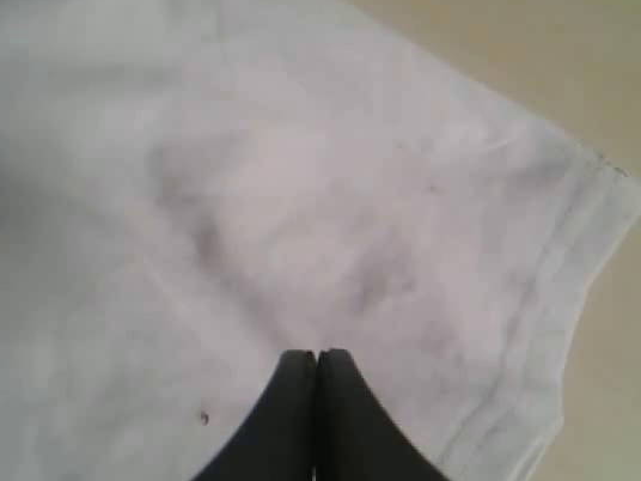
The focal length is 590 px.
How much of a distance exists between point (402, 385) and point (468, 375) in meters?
0.021

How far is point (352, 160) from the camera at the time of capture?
0.615ft

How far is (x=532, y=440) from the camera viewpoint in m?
0.186

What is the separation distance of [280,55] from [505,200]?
87mm

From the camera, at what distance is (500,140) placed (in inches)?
7.73

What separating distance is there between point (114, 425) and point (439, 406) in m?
0.096

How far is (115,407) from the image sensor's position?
167mm

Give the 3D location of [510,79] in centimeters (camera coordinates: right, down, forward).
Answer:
(6.5, -5.5, 20.2)

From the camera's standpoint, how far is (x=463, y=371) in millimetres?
185

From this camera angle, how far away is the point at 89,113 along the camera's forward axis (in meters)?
0.175

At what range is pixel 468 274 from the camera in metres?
0.189

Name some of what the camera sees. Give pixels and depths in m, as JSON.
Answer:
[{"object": "hem", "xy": [531, 327], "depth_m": 0.191}]

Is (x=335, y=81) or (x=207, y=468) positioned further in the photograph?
(x=335, y=81)

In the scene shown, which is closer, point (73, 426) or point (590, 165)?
point (73, 426)

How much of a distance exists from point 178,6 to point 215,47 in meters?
0.017

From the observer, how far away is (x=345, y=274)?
0.183m

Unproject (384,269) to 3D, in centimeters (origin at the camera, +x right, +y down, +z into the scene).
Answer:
(2.0, 0.9, 18.5)

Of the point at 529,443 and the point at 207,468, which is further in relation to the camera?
the point at 529,443
